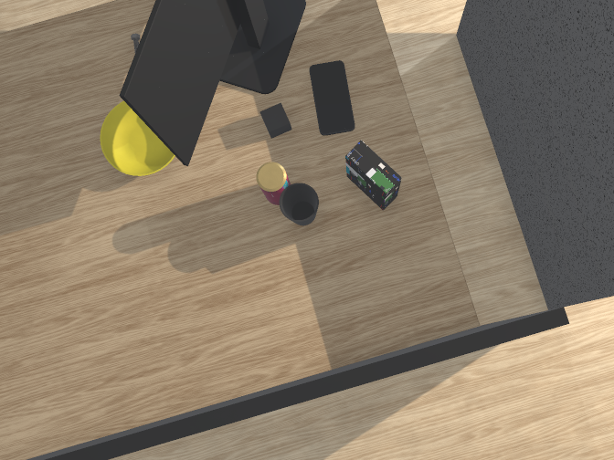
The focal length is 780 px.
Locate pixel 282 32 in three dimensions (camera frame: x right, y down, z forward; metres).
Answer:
(-0.047, -0.387, 1.526)

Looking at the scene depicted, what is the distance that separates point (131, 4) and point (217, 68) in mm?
315

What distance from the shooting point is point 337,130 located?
1490 millimetres

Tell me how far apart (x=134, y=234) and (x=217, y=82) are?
1.086 ft

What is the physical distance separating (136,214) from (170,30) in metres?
0.488

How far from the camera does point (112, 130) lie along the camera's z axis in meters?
1.508

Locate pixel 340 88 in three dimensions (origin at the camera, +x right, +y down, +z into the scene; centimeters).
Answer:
(6.4, -27.2, 150.3)

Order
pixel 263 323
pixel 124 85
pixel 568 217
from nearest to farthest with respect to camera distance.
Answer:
pixel 124 85 → pixel 263 323 → pixel 568 217

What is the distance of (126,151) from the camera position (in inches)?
59.65

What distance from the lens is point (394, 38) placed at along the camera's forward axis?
2.311m

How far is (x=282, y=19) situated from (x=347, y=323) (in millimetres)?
606

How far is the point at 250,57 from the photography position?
4.996 ft

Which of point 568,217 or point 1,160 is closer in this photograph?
point 1,160

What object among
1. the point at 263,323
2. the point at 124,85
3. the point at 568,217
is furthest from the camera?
the point at 568,217

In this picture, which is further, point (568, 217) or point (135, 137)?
point (568, 217)

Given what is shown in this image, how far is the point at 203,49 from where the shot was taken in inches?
49.99

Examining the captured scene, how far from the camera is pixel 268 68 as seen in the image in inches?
59.71

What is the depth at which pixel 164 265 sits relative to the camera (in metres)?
1.480

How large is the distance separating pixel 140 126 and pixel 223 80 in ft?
0.603

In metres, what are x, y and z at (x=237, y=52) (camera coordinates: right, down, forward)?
(-0.136, -0.347, 1.526)

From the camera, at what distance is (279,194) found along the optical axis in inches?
54.80

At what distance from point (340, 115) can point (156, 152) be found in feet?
1.183
